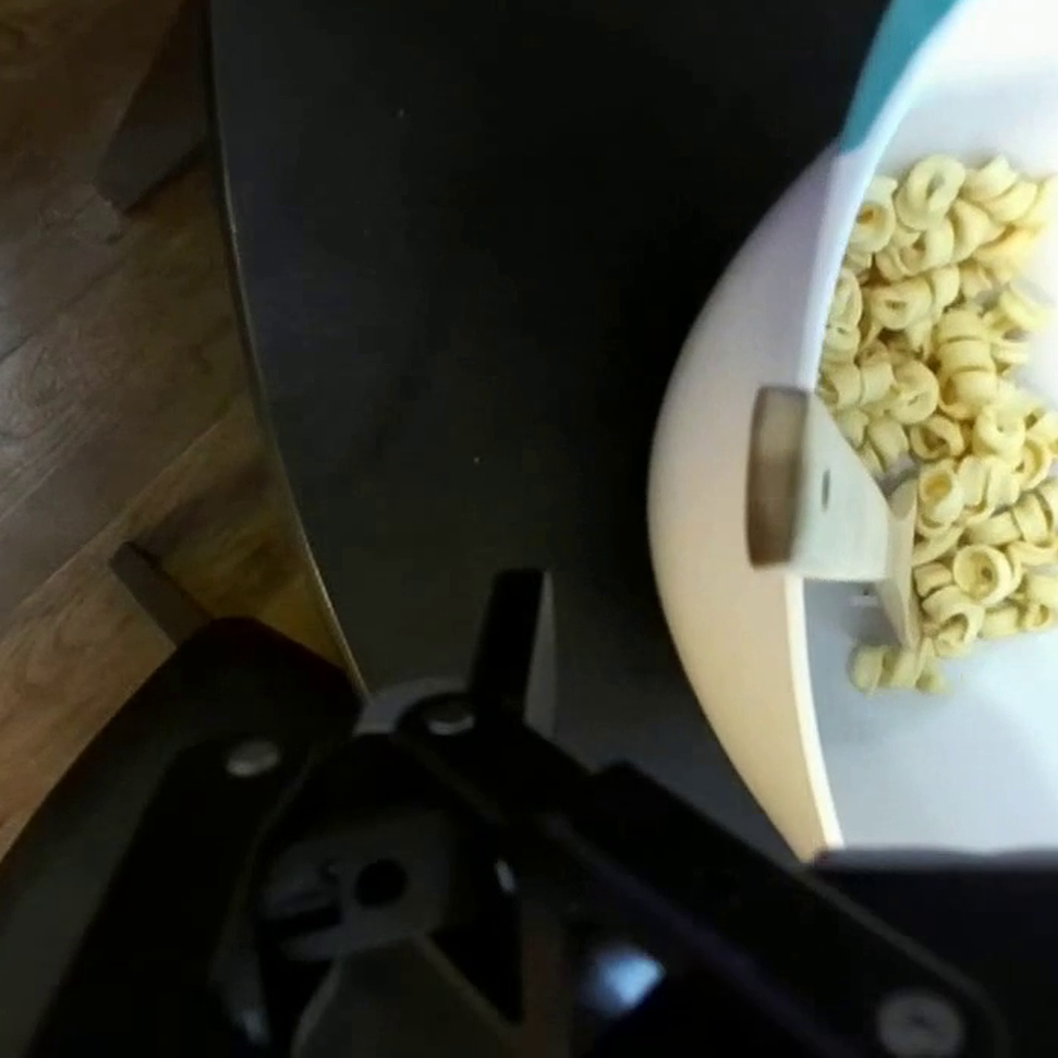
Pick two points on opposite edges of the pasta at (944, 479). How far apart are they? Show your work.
Actual span ~ 17.1 cm
Opposite edges: (941, 155), (947, 658)
Apparent span = sqrt((947 - 941)**2 + (658 - 155)**2) = 503 px
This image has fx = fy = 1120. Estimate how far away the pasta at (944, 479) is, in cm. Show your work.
Distance from the camera = focal length * actual span / apparent span = 1120 * 17.1 / 503 = 38.1 cm
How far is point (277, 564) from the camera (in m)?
1.02
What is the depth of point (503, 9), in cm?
33.1
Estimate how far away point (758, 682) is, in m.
0.23
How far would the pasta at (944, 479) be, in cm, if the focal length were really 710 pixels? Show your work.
Distance from the camera = focal length * actual span / apparent span = 710 * 17.1 / 503 = 24.1 cm
